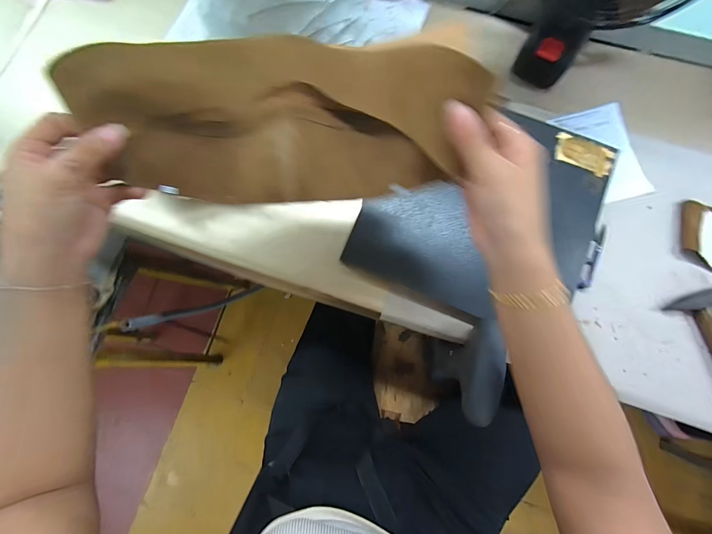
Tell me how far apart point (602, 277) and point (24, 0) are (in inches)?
40.43

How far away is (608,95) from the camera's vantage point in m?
0.505

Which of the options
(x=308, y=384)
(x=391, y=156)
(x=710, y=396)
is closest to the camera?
(x=391, y=156)

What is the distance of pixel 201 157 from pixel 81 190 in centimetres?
9.3

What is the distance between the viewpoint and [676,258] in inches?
16.83

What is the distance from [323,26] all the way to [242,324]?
3.116ft

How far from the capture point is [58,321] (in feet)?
0.798

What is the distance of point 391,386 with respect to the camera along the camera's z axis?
2.009 feet

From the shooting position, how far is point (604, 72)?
501mm

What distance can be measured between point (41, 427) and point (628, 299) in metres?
0.648

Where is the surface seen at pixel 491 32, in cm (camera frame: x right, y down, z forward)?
(21.7, -37.5, 50.1)

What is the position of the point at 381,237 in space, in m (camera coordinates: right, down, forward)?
(0.036, -0.041, 0.434)

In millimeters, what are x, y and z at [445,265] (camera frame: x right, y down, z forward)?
(120, -2, 419)

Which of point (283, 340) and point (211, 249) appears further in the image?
point (283, 340)

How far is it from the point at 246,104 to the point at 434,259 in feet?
0.933

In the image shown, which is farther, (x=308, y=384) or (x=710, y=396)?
(x=308, y=384)

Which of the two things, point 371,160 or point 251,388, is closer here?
point 371,160

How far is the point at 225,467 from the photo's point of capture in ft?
3.350

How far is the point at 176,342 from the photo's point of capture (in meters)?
1.118

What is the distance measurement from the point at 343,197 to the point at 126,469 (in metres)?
1.342

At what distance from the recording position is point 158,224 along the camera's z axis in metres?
0.442

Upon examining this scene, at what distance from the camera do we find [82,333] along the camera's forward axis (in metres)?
0.264

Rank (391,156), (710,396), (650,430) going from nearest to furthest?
(391,156), (710,396), (650,430)
